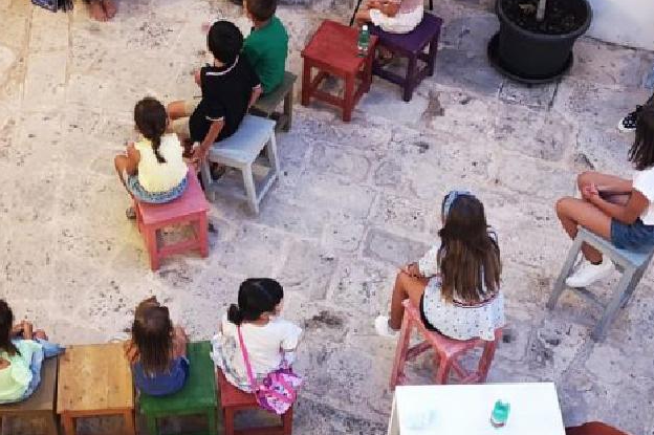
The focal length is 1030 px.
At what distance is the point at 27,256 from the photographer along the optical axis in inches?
238

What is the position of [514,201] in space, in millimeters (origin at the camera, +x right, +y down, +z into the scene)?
(1170, -98, 6522)

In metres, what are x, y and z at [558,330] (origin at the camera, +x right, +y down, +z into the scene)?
(1.30, 0.64, 5.88)

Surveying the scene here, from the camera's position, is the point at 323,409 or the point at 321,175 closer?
the point at 323,409

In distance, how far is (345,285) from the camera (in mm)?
6002

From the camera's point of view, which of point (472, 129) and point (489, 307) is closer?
point (489, 307)

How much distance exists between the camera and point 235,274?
6017 mm

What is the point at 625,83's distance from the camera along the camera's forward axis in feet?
24.0

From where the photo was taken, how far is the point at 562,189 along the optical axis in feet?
21.7

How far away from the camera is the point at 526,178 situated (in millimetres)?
6656

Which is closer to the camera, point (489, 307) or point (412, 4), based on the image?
point (489, 307)

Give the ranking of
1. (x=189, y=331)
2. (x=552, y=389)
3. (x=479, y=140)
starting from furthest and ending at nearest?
(x=479, y=140) → (x=189, y=331) → (x=552, y=389)

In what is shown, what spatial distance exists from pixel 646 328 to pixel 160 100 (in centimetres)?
346

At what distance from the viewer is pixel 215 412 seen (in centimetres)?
506

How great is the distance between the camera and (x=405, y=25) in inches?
264

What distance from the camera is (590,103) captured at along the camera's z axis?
716 centimetres

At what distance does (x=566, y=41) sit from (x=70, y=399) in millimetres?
4042

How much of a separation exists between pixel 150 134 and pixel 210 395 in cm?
140

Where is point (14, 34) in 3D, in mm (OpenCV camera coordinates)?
(-2283, -1337, 7420)

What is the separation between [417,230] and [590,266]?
1037 mm

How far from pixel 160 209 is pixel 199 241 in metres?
0.38

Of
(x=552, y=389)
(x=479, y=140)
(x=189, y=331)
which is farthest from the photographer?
(x=479, y=140)

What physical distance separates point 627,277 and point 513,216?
1102 millimetres
